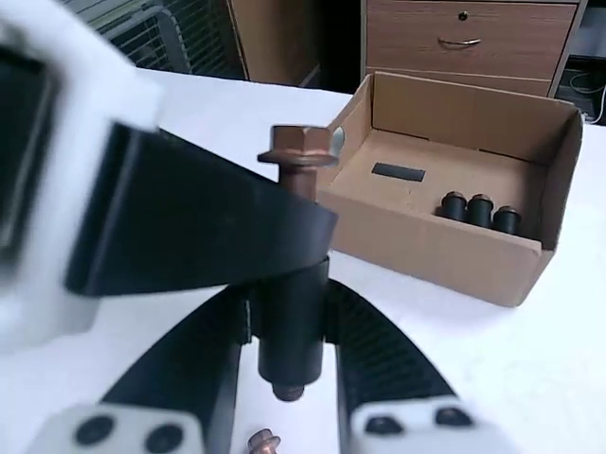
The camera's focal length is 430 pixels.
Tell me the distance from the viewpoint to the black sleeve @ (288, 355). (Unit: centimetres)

about 13.1 centimeters

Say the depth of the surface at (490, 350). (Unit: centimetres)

about 28.4 centimeters

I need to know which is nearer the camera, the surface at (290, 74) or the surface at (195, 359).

the surface at (195, 359)

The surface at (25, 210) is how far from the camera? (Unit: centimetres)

about 6.4 centimeters

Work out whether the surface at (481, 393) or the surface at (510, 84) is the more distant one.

the surface at (510, 84)

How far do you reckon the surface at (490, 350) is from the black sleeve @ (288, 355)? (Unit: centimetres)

about 20.3 centimeters

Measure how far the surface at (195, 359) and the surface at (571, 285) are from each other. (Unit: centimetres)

about 31.0 centimeters

